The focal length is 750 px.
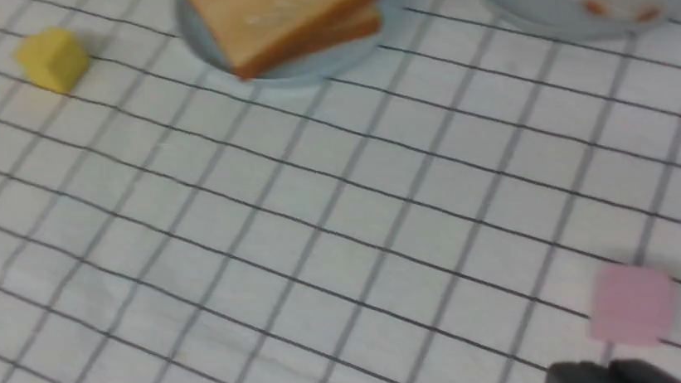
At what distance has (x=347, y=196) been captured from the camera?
0.514 metres

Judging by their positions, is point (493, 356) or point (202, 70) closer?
point (493, 356)

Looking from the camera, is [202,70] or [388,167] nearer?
[388,167]

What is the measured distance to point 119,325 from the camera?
0.483m

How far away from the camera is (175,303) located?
48.7cm

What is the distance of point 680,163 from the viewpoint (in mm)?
495

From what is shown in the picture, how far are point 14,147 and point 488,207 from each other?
363mm

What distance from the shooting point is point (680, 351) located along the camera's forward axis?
16.91 inches

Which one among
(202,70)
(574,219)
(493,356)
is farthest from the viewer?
(202,70)

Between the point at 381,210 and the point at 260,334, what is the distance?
0.380ft

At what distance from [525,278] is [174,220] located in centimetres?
23.9

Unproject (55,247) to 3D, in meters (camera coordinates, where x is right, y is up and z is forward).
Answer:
(-0.202, -0.040, 0.523)

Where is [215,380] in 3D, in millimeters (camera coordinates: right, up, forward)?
(-77, -117, 454)

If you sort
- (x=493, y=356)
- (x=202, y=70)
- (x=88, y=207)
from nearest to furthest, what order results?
(x=493, y=356)
(x=88, y=207)
(x=202, y=70)

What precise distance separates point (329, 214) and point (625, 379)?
1.338 ft

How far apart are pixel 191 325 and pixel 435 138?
8.29 inches

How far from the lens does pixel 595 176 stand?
498mm

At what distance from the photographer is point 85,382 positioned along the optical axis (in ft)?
1.525

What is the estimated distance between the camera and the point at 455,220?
49.4 cm

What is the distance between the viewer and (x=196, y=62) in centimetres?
60.1

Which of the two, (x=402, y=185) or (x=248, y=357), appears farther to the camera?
(x=402, y=185)

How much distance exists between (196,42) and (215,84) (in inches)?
1.50

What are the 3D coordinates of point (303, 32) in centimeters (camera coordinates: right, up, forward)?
(-2.7, 11.5, 55.2)
